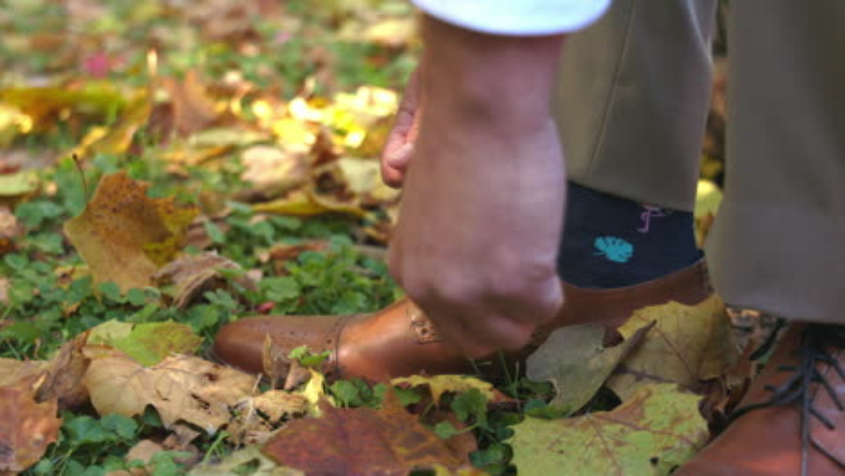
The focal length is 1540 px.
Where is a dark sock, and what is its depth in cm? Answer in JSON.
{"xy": [622, 240], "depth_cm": 90.5}
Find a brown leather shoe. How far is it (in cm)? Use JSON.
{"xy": [419, 338], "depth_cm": 89.7}
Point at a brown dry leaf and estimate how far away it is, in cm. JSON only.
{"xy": [168, 390], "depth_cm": 86.5}
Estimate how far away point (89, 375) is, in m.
0.860
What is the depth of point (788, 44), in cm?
73.8
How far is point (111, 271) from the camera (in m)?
1.006
